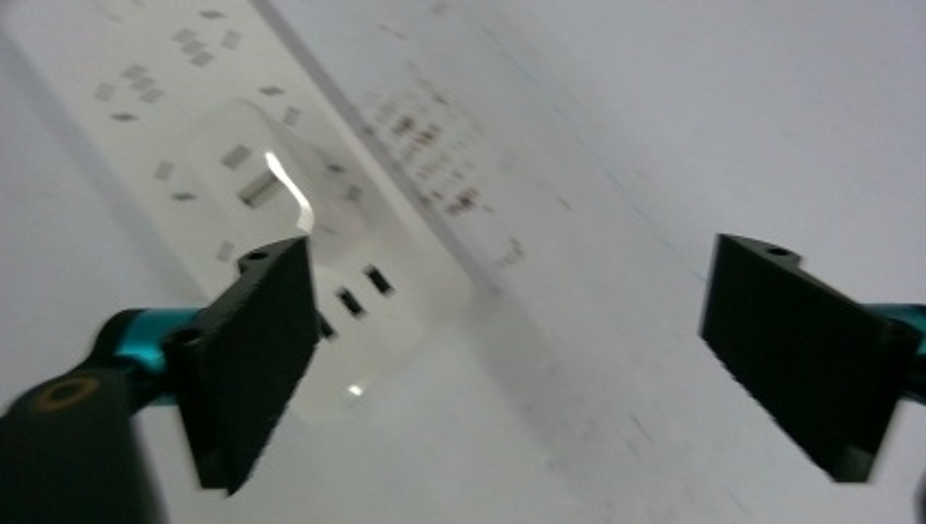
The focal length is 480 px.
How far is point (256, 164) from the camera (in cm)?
18.9
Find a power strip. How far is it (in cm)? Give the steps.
Position in the image: (175, 77)
Edge pixels: (154, 224), (322, 92)
Span in the image = √((322 − 154)² + (224 − 92)²) = 214 px
Physical span ≈ 8.5 cm
Distance from the camera = focal length × physical span / span in the image = 480 × 8.5 / 214 = 19.1 cm
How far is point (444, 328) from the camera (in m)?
0.212
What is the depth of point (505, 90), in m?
0.223
